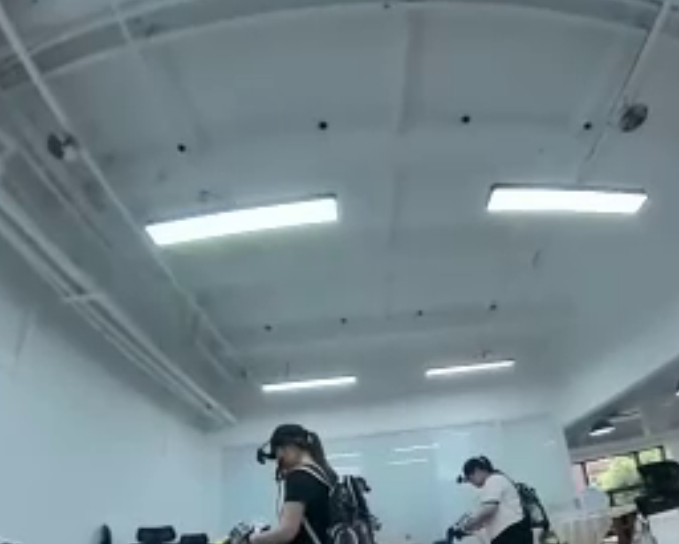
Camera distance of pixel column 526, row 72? About 2.56m
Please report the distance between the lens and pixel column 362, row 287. About 4.68m
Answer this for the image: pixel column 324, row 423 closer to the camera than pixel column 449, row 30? Nope
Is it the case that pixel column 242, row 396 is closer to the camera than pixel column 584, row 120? Nope
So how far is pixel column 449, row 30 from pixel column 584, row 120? About 1.35m
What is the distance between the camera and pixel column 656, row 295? About 3.57m
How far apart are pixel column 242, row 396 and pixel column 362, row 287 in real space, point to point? About 2.75m
